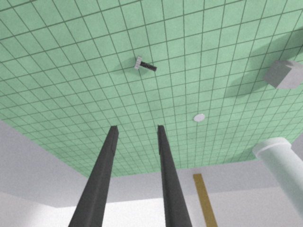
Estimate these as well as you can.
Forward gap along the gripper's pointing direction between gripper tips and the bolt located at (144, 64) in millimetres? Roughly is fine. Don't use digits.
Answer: One hundred millimetres.
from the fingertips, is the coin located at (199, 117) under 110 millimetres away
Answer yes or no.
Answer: No.
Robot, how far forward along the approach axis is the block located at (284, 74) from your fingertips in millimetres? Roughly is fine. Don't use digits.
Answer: Eighty-three millimetres.
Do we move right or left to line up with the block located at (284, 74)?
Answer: Right.
